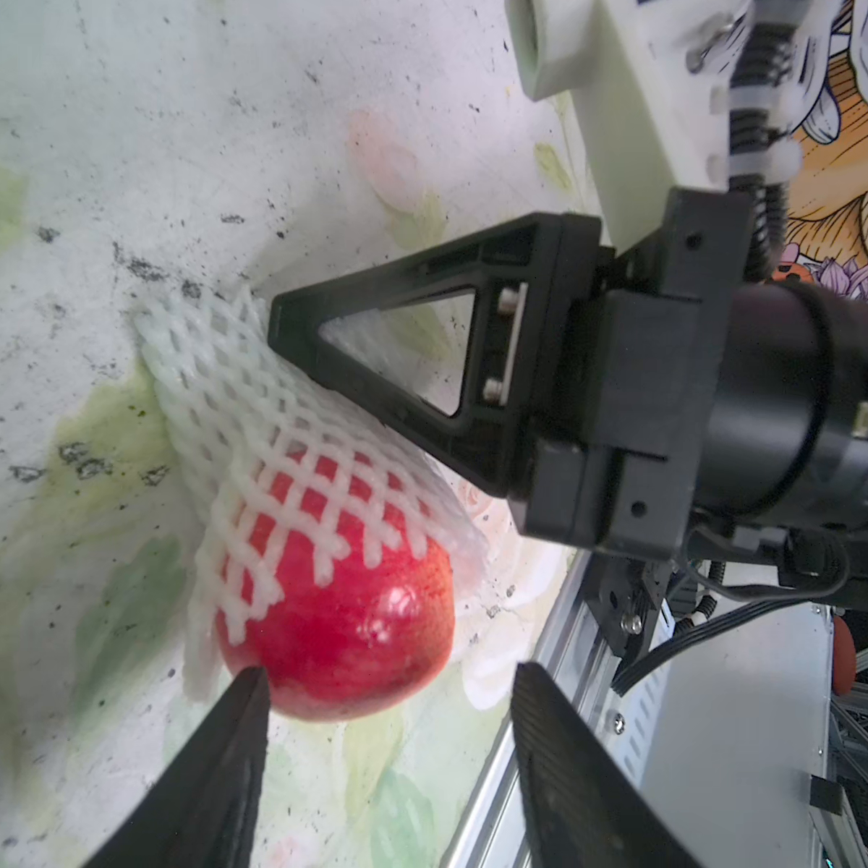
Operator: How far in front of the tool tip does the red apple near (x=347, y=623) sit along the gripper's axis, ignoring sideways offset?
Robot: About 0.6 cm.
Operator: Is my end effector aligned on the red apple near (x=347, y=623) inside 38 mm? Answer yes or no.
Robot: Yes.
